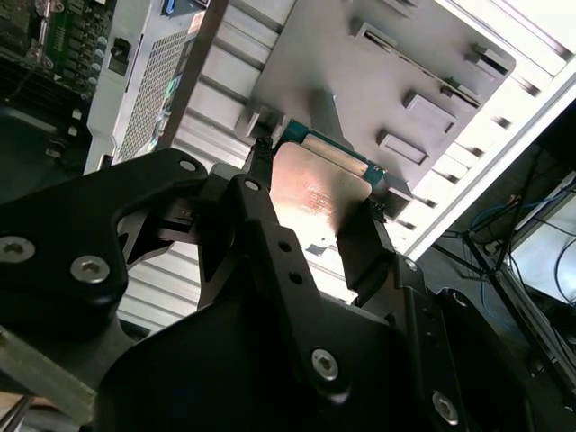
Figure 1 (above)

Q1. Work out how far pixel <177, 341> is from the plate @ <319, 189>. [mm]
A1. Roughly 102 mm.

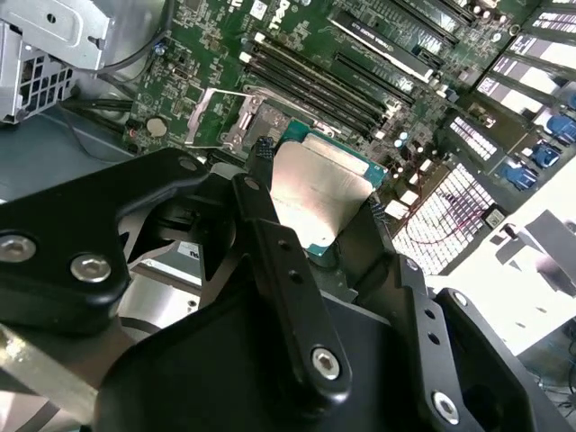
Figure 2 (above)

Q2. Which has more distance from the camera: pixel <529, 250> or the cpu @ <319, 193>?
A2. Pixel <529, 250>.

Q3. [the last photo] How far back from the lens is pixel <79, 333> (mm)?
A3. Roughly 62 mm.

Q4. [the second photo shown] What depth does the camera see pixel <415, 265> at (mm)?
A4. Roughly 119 mm.

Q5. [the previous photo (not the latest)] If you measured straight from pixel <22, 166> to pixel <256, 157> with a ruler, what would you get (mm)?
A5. Roughly 294 mm.

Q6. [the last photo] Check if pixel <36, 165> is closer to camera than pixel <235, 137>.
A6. Yes.

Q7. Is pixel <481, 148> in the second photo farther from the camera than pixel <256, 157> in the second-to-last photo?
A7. Yes.

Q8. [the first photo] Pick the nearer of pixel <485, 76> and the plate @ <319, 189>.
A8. The plate @ <319, 189>.

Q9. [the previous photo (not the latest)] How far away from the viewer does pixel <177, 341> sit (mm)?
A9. Roughly 61 mm.

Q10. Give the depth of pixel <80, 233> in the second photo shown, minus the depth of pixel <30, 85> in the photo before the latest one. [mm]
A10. -287 mm.

